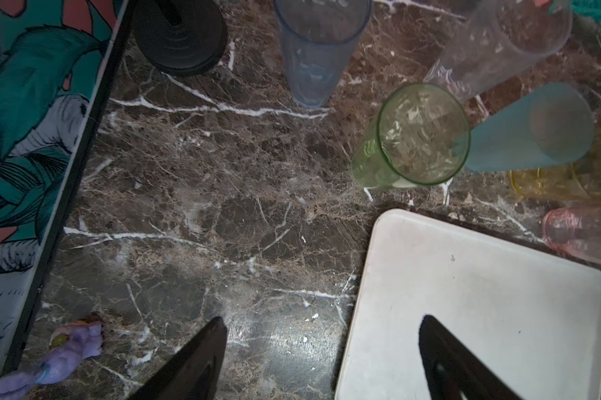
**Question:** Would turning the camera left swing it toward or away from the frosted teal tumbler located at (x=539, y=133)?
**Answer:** Away from.

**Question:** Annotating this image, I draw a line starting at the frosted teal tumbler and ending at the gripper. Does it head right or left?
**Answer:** Left.

